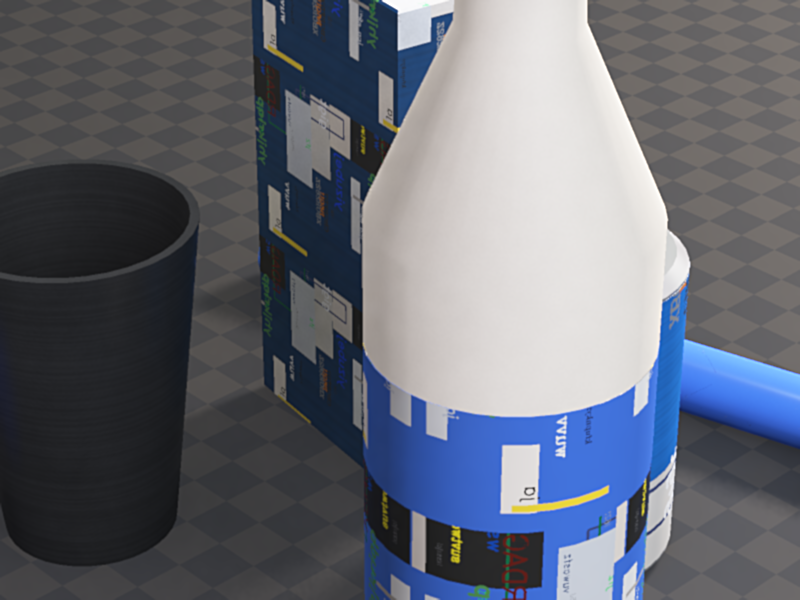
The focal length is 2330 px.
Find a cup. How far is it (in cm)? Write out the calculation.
Location: (93, 356)
Edge pixels: (99, 565), (100, 160)
Size in the image = sqrt((100 - 99)**2 + (565 - 160)**2) = 405 px
Physical size ~ 13.3 cm
Distance from the camera = focal length * physical size / size in the image = 2330 * 13.3 / 405 = 76.5 cm
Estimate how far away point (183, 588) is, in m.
0.752
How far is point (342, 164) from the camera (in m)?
0.761
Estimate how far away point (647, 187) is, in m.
0.567
